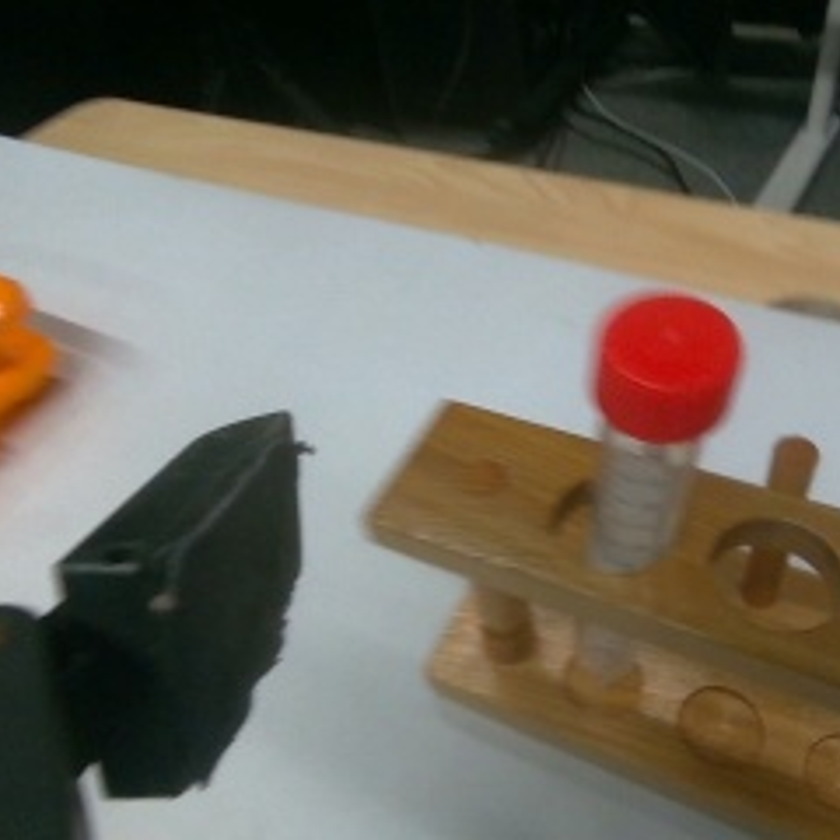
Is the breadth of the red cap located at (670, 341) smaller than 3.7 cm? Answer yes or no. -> Yes
